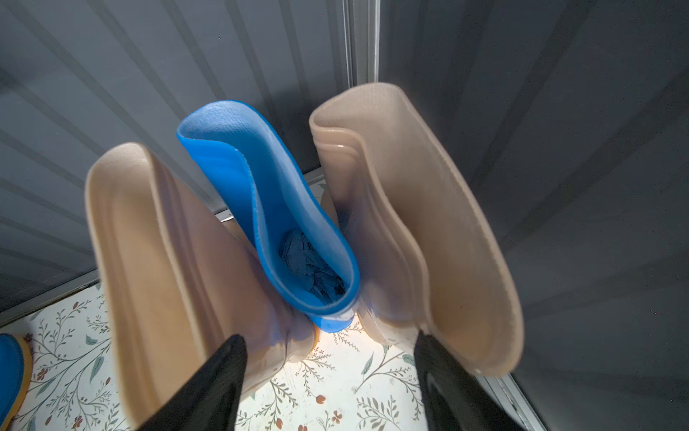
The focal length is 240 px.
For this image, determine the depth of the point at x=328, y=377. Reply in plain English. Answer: In camera coordinates, the point at x=328, y=377 has a depth of 32.1 centimetres.
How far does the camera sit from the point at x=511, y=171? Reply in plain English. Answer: The depth of the point at x=511, y=171 is 19.6 centimetres.
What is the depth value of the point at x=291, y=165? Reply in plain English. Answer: Relative to the camera, the point at x=291, y=165 sits at a depth of 14.0 centimetres.
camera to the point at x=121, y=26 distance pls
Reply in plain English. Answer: The estimated depth of the point at x=121, y=26 from the camera is 23.9 centimetres.
